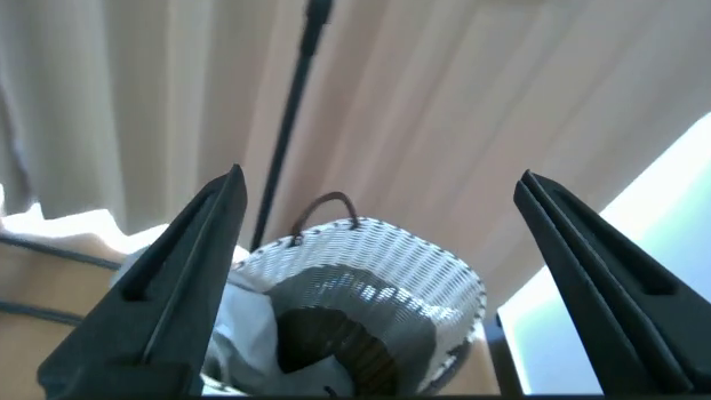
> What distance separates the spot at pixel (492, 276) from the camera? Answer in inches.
44.0 in.
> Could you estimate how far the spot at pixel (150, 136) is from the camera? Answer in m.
I'd estimate 0.835 m.
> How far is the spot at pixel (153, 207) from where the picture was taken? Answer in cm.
Maybe 97.3 cm.
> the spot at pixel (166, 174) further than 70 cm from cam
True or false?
true
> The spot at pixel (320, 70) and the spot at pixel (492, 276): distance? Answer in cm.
My estimate is 77.1 cm.
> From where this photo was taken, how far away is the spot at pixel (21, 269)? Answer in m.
Depth: 0.822 m.
